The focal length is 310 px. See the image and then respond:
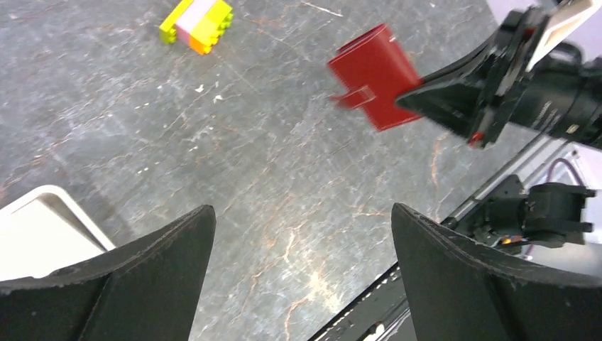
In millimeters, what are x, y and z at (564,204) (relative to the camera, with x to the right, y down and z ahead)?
(351, 44, 412)

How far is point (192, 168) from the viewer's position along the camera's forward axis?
373mm

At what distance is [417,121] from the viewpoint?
51.0 cm

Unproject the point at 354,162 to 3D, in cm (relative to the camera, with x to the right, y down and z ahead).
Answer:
(7.2, -1.4, 45.7)

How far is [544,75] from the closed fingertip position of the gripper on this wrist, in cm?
21.3

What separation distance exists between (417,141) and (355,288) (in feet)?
0.829

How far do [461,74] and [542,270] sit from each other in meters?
0.227

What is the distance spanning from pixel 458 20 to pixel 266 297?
1.942 feet

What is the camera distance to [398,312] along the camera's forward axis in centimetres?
45.3

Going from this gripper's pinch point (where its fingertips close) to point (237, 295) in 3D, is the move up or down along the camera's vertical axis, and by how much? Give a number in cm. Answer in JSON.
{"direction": "down", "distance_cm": 13.3}

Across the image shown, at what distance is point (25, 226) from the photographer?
266mm

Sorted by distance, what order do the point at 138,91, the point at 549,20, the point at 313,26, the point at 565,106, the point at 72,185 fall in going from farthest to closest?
1. the point at 313,26
2. the point at 138,91
3. the point at 72,185
4. the point at 565,106
5. the point at 549,20

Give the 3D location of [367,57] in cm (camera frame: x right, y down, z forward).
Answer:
(6.1, -11.4, 30.5)

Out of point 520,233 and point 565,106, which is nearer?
point 565,106

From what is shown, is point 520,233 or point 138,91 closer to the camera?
point 138,91

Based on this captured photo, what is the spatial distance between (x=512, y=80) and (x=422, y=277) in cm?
18.1

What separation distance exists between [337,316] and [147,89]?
15.05 inches

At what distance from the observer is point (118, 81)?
353mm

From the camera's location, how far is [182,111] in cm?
37.6

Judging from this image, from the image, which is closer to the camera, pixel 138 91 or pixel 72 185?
pixel 72 185

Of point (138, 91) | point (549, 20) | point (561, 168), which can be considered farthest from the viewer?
point (561, 168)

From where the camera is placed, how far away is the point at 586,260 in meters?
0.628

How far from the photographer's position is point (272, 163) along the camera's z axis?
1.347ft

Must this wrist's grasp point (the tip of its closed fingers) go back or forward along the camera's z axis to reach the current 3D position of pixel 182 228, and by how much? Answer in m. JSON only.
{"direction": "back", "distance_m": 0.039}

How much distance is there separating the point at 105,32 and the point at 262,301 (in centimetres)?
37.2

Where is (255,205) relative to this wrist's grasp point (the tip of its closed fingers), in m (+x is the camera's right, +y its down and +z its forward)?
(-0.062, 0.025, 0.246)

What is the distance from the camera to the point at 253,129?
0.406 meters
